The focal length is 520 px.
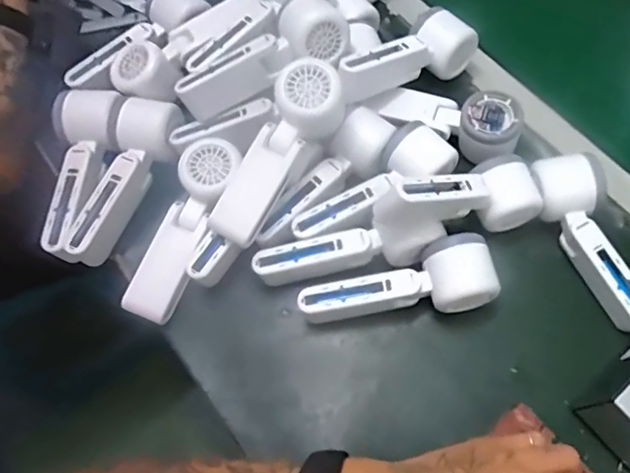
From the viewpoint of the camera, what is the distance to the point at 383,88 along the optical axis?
0.50 m

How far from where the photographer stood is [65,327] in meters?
0.93

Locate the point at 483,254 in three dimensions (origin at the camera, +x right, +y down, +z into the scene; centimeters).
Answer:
(14.3, 1.5, 42.8)

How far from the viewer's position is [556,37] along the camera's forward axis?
115.2 centimetres

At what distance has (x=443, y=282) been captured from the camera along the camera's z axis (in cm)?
42.4

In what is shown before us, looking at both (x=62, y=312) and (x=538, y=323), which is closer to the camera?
(x=538, y=323)

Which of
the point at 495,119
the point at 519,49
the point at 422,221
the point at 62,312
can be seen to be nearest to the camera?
the point at 422,221

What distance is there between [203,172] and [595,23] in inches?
41.69

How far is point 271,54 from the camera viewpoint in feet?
1.59

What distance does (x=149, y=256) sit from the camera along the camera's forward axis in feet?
1.53

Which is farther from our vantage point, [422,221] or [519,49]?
[519,49]

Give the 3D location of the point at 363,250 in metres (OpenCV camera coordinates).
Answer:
(0.042, 0.011, 0.444)

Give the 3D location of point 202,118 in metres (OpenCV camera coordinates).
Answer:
(-0.104, -0.111, 0.497)

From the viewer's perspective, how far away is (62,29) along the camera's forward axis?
537mm

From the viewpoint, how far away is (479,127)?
470mm

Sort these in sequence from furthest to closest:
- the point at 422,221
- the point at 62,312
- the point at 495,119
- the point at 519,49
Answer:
the point at 519,49
the point at 62,312
the point at 495,119
the point at 422,221

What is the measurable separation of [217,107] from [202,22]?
98mm

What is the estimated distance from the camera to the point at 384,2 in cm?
59.0

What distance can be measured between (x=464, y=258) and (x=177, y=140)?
0.924 ft

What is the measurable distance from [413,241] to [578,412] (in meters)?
0.19

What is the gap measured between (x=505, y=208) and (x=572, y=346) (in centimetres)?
13.2

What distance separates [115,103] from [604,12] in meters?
1.08

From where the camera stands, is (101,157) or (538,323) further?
(101,157)
